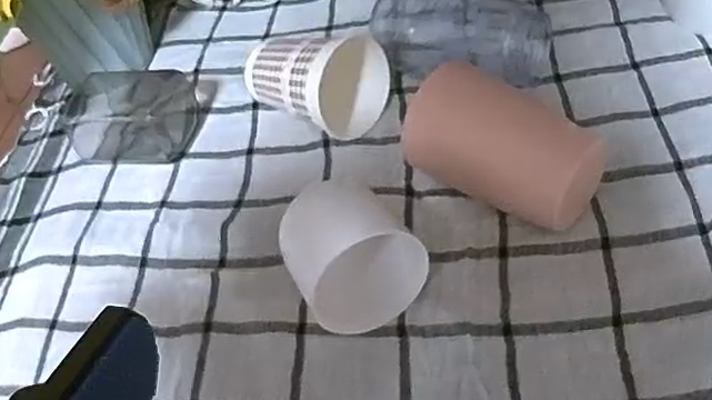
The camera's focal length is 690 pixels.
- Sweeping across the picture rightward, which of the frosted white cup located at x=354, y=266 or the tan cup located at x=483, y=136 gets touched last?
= the tan cup
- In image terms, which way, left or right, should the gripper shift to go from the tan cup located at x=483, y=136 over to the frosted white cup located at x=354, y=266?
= left
